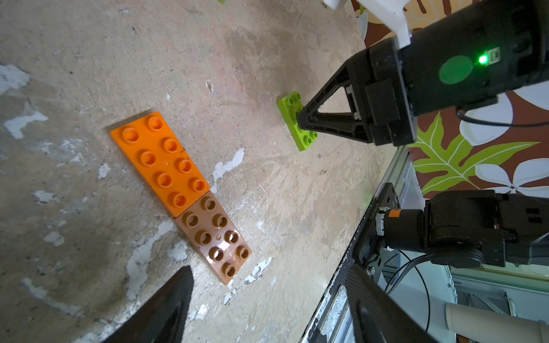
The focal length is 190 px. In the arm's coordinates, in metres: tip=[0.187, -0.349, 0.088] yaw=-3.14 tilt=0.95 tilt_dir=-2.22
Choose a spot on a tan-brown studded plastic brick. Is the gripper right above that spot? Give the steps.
Tan-brown studded plastic brick: at (216, 240)
Where the gripper would land: (217, 258)
Error right in the image ≈ 0.000 m
Error up in the image ≈ 0.012 m
Image right, in the arm's axes = (cos(yaw), sin(yaw)) = (cos(-3.14), sin(-3.14)) = (-1.000, -0.002)
Image up, in the arm's axes = (-sin(yaw), cos(yaw)) = (0.002, -1.000)
Move = error right · image right + error up · image up = 0.000 · (-1.000, -0.002) + 0.012 · (0.002, -1.000) = (0.000, -0.012) m
Target = tip + move = (0.187, -0.349) + (0.000, -0.012) = (0.187, -0.361) m
Length of the move = √(0.000² + (-0.012)²) = 0.012 m
Lined up (within 0.02 m)? 0.012 < 0.02, so yes
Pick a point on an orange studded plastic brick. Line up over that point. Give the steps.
Orange studded plastic brick: at (161, 162)
Where the gripper would land: (217, 258)
Error right in the image ≈ -0.044 m
Error up in the image ≈ 0.062 m
Image right, in the arm's axes = (cos(yaw), sin(yaw)) = (cos(-3.14), sin(-3.14)) = (-1.000, -0.002)
Image up, in the arm's axes = (-sin(yaw), cos(yaw)) = (0.002, -1.000)
Move = error right · image right + error up · image up = -0.044 · (-1.000, -0.002) + 0.062 · (0.002, -1.000) = (0.044, -0.062) m
Target = tip + move = (0.187, -0.349) + (0.044, -0.062) = (0.231, -0.411) m
Length of the move = √(0.044² + (-0.062)²) = 0.076 m
Lined up to begin with (within 0.02 m)? 0.076 ≥ 0.02, so no
